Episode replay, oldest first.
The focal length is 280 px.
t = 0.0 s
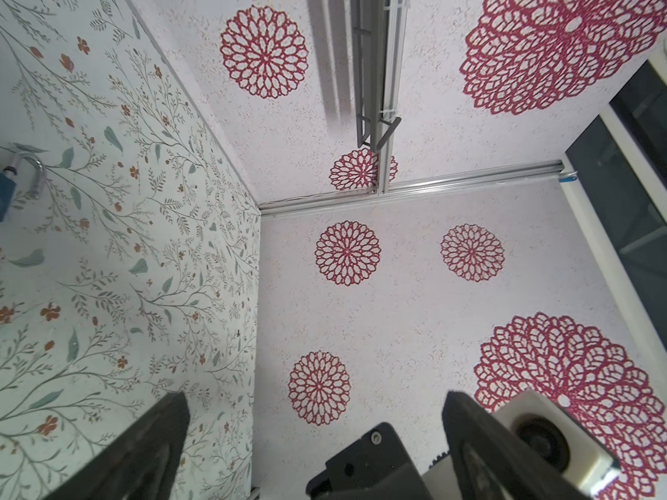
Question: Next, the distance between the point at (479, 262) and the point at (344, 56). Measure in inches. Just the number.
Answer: 24.5

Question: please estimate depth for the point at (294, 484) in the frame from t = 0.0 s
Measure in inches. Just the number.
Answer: 27.1

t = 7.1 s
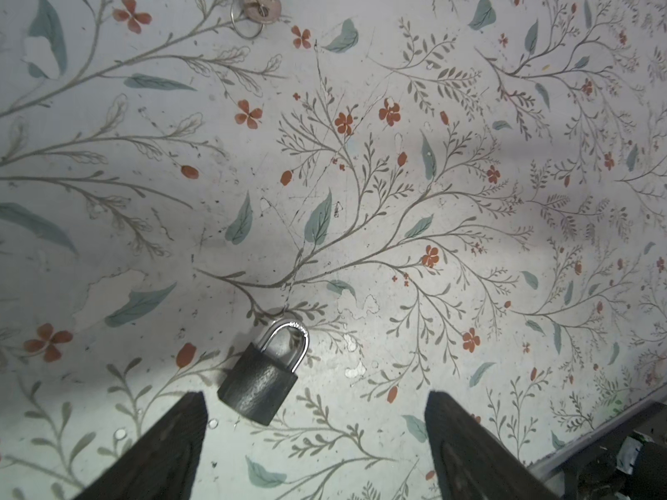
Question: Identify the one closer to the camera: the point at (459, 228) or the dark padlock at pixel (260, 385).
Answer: dark padlock at pixel (260, 385)

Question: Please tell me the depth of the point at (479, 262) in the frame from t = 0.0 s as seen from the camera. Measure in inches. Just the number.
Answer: 32.6

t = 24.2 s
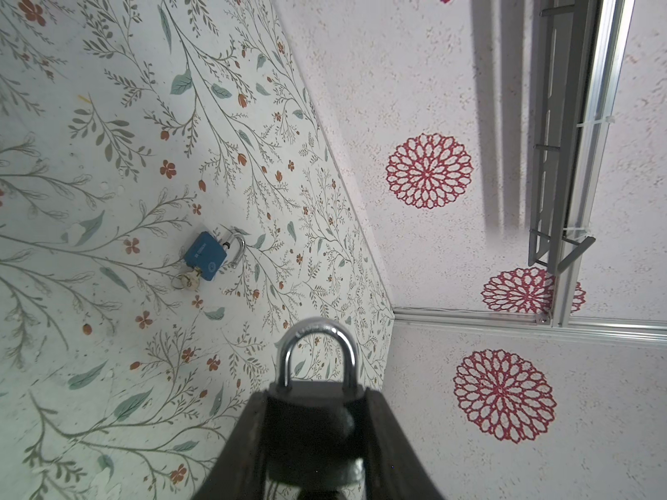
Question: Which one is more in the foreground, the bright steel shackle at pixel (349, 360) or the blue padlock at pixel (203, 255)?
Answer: bright steel shackle

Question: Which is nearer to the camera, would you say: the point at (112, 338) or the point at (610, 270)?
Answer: point at (112, 338)

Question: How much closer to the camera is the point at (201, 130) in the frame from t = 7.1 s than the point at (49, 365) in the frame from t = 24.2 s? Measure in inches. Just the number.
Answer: 1.9

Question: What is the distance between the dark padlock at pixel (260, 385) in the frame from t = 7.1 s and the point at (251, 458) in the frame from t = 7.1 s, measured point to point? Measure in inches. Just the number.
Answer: 1.8

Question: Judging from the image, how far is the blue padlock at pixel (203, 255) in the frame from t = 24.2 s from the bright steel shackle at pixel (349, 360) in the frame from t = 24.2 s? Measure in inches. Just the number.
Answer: 9.4

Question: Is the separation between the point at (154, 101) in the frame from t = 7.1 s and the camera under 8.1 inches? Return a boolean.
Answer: true

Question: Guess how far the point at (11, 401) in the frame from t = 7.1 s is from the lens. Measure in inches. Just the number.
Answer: 4.2

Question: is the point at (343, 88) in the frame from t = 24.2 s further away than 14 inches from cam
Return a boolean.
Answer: true

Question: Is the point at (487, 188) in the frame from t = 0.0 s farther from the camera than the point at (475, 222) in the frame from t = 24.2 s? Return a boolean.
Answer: true

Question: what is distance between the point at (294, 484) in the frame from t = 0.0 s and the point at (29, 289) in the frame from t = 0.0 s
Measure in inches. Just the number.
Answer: 27.7

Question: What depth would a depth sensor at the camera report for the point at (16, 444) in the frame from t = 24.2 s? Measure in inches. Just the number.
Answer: 6.7

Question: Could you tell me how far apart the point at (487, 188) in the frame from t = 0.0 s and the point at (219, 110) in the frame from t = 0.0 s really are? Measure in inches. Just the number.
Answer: 31.7

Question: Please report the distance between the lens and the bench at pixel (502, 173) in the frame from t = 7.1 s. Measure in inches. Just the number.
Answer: 9.3

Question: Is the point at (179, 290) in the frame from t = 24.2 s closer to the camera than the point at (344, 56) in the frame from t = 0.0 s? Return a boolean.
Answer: true

